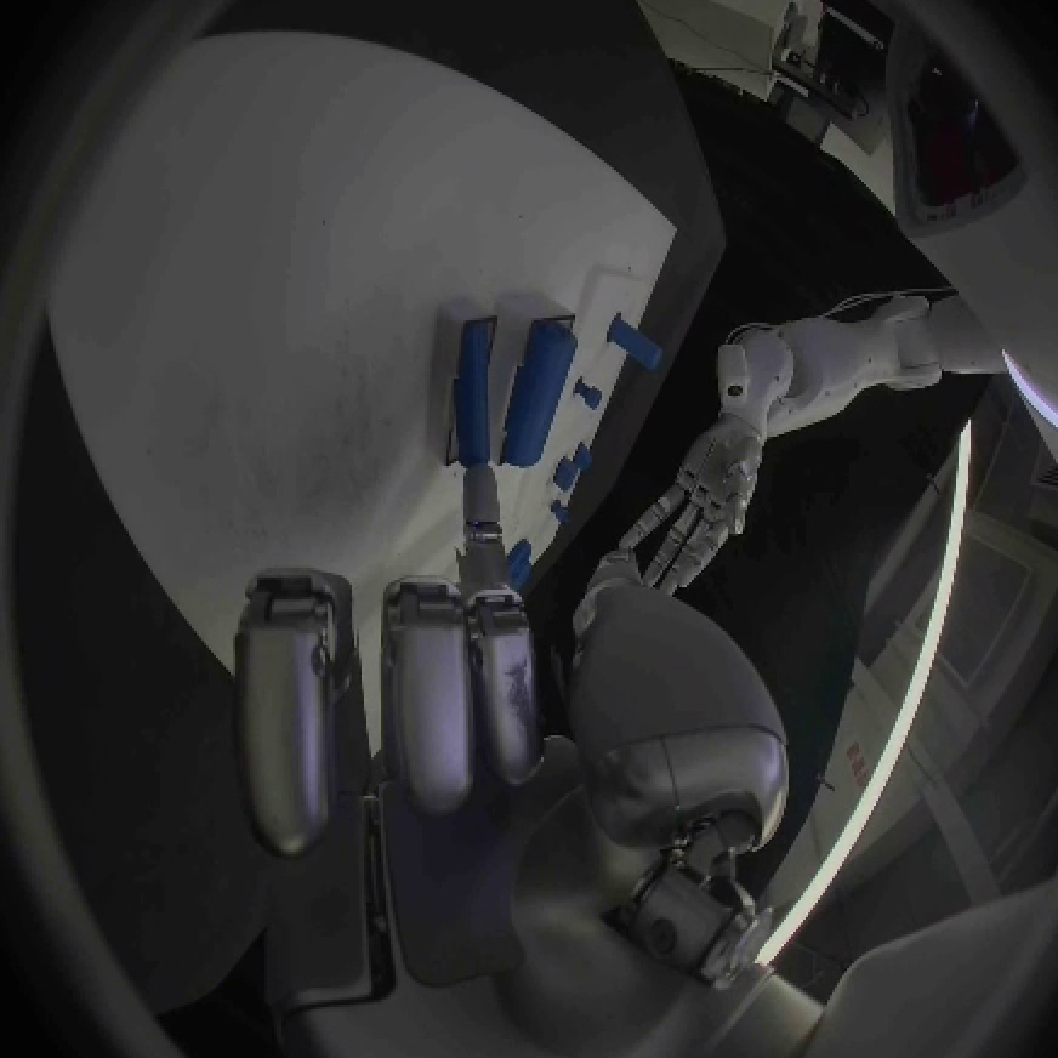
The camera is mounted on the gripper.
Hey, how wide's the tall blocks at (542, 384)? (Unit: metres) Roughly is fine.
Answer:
0.02 m
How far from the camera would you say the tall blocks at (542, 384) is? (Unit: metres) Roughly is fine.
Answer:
0.15 m
